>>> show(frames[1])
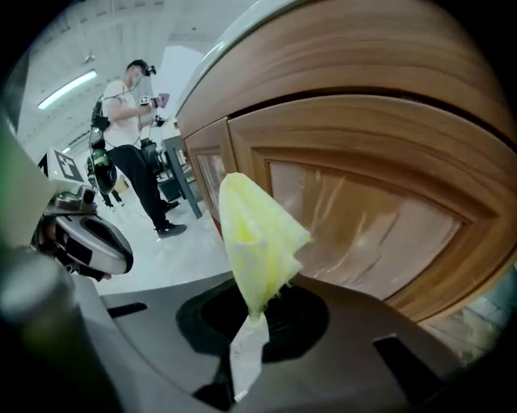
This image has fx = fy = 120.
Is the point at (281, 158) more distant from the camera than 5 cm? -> Yep.
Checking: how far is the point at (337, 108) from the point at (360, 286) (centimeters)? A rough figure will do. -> 17 cm.
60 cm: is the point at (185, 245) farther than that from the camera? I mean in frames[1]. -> Yep.
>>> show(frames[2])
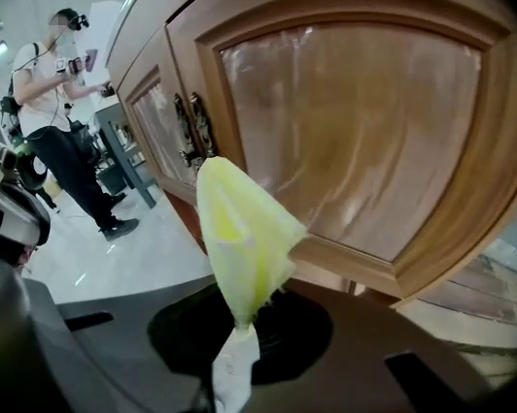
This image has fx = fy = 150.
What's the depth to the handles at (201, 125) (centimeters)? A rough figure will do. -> 13 cm.
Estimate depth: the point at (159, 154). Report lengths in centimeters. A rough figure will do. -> 26 cm.
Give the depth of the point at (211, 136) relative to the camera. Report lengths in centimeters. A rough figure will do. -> 13 cm.
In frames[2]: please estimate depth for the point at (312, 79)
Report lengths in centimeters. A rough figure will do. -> 7 cm.
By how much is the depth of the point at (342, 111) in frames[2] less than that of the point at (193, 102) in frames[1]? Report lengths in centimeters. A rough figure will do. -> 9 cm.
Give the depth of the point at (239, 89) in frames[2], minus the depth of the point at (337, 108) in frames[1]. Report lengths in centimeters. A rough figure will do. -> 4 cm.
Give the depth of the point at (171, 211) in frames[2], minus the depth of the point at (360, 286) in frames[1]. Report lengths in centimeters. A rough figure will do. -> 79 cm.
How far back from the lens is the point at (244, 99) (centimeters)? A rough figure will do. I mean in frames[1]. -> 9 cm.
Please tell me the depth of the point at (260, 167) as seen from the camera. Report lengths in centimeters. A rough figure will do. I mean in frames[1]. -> 13 cm.
